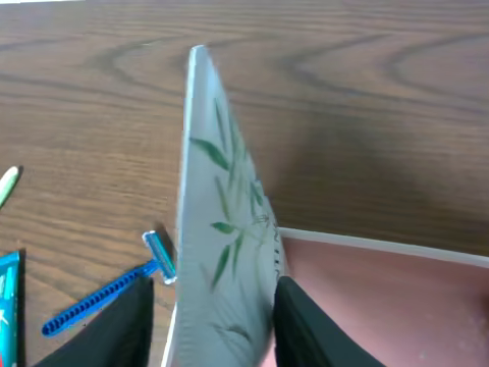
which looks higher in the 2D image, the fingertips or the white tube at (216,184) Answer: The white tube at (216,184) is higher in the 2D image.
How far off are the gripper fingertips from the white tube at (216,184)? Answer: The distance separating the white tube at (216,184) from the fingertips is 3.8 cm.
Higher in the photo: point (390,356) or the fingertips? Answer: In the photo, the fingertips appear higher than point (390,356).
